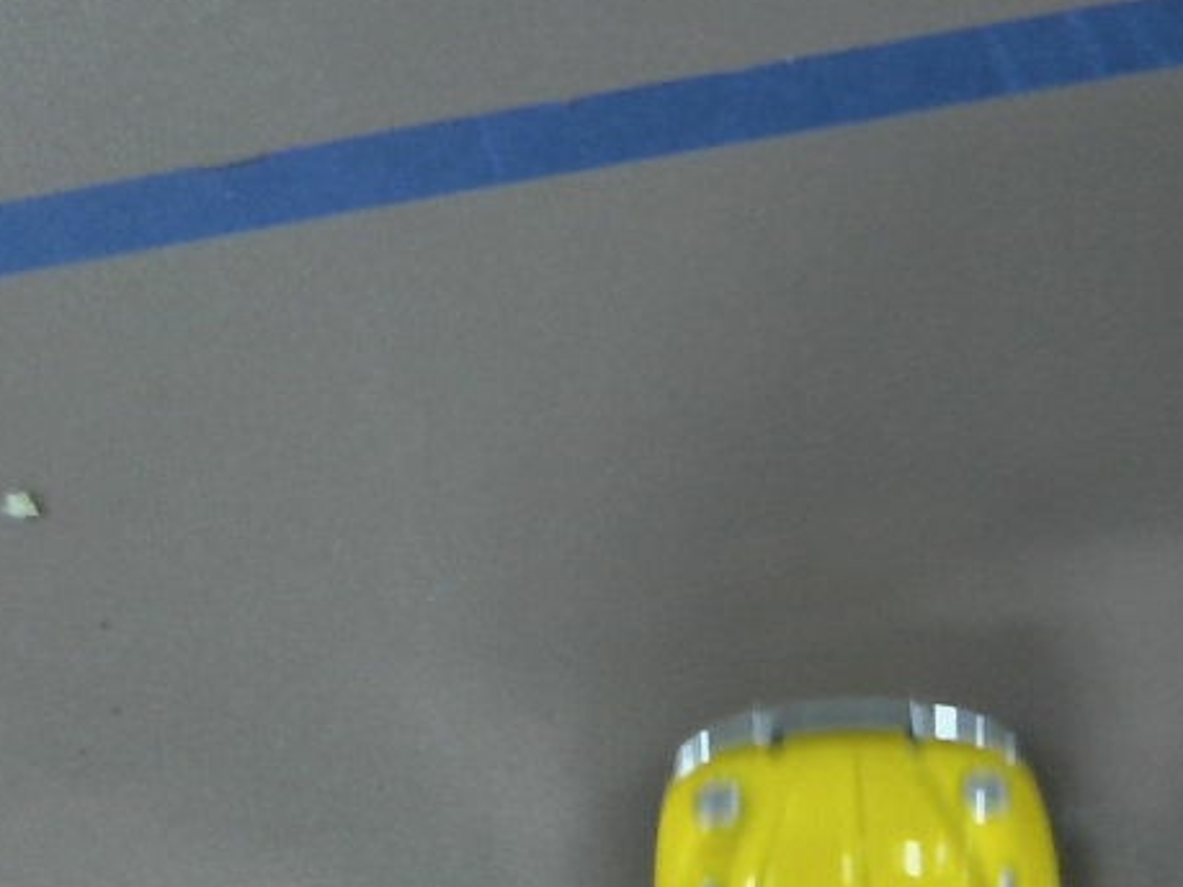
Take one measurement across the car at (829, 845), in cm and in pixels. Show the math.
Physical size ≈ 4.8 cm
Endpoints: (655, 845), (1055, 845)
Apparent size = 1055 - 655 = 400 px
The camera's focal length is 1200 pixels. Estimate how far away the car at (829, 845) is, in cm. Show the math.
Distance = focal length × physical size / apparent size = 1200 × 4.8 / 400 = 14.4 cm
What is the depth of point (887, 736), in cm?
14.2
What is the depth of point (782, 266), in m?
0.17
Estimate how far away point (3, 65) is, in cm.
17.1
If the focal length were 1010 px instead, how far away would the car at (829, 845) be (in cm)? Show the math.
Distance = focal length × physical size / apparent size = 1010 × 4.8 / 400 = 12.1 cm
